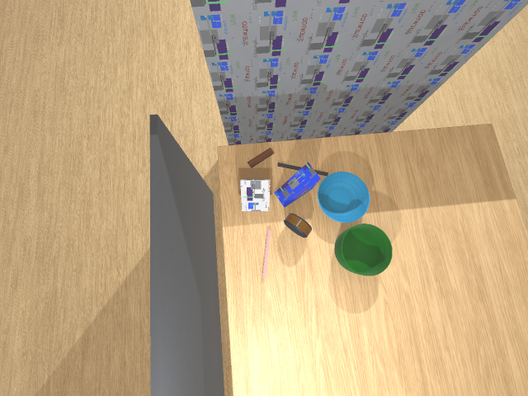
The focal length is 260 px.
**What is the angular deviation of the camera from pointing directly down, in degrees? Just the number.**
13

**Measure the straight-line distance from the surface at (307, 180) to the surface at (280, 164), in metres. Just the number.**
0.139

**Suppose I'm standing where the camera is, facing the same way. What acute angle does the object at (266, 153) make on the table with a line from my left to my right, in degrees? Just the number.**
35

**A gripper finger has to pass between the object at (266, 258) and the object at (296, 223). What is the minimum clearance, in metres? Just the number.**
0.048

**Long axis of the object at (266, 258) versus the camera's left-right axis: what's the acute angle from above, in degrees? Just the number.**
83

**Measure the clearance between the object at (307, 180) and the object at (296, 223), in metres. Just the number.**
0.038

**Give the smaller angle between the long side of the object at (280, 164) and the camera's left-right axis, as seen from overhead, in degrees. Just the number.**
12

